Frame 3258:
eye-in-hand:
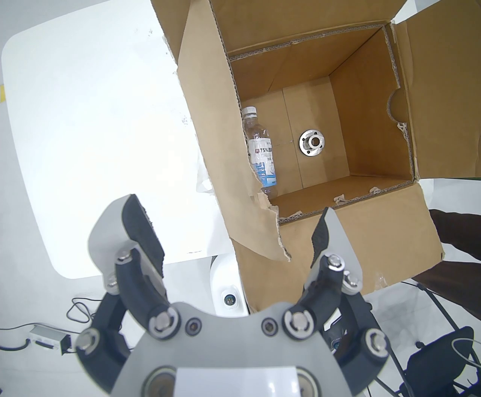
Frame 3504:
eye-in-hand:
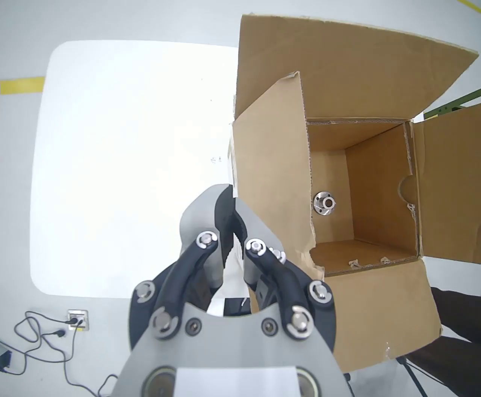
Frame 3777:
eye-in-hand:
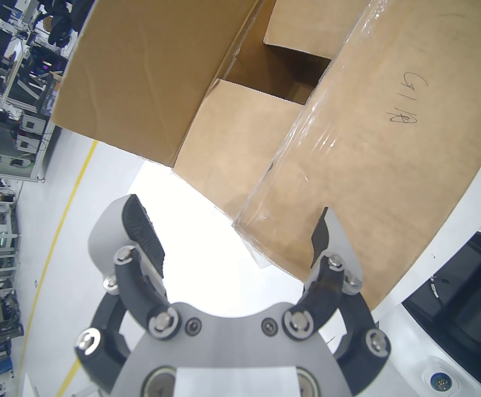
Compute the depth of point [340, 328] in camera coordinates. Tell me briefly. The picture puts point [340, 328] at a depth of 26.2 centimetres.
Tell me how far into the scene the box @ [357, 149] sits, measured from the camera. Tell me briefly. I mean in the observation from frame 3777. The box @ [357, 149] sits 12.8 centimetres from the camera.
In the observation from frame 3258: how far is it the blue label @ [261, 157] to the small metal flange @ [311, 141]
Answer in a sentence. The distance separating the blue label @ [261, 157] and the small metal flange @ [311, 141] is roughly 13.7 centimetres.
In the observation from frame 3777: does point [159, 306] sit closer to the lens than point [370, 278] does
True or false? True
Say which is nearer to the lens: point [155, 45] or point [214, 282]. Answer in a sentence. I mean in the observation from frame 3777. In the comparison between point [155, 45] and point [214, 282], the closer to the camera is point [155, 45].
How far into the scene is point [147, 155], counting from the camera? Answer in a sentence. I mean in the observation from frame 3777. From where the picture was taken, point [147, 155] is about 21.8 centimetres away.
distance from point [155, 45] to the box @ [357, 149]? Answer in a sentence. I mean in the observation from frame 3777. The real-world distance between point [155, 45] and the box @ [357, 149] is approximately 20.9 centimetres.
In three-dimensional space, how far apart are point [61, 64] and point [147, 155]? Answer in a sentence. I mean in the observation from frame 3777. The segment joining point [61, 64] and point [147, 155] has a length of 404.7 centimetres.
